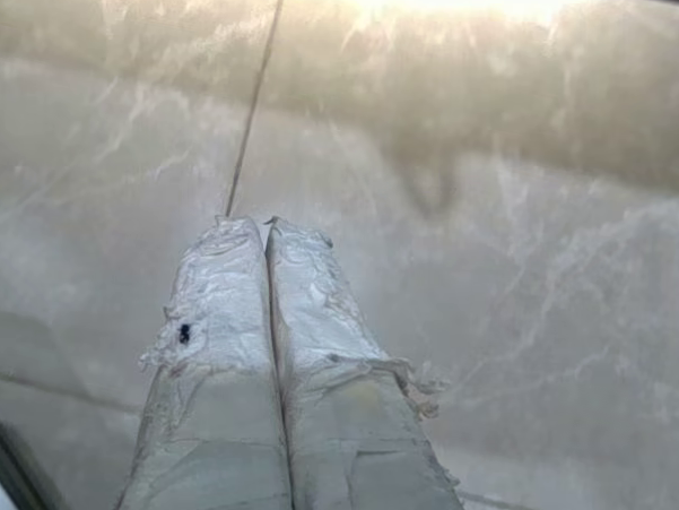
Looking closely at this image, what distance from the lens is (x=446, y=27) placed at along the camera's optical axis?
79.6 cm

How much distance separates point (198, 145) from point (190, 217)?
0.250 feet

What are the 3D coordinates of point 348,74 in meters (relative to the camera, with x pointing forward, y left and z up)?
(0.769, -0.005, 0.186)

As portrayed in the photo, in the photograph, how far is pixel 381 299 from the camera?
72.7 cm

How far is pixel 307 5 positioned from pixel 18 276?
0.412 metres

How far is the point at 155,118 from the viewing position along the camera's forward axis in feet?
2.394

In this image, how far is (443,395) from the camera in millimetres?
719

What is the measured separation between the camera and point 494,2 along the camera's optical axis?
810 mm

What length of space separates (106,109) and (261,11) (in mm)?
193

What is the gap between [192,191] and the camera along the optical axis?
0.720m

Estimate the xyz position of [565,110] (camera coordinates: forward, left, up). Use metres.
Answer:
(0.796, -0.222, 0.146)

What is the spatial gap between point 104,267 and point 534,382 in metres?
0.432

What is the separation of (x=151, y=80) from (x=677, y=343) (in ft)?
1.899

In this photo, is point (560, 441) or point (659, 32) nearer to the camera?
point (560, 441)

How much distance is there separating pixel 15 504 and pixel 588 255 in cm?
58.0

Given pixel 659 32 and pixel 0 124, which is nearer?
pixel 0 124

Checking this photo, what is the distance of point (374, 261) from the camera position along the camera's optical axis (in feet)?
2.407

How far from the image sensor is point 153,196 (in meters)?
0.713

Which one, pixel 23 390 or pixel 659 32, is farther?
pixel 659 32

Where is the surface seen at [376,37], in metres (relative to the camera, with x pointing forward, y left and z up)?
(0.782, -0.034, 0.225)

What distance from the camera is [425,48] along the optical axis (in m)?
0.788
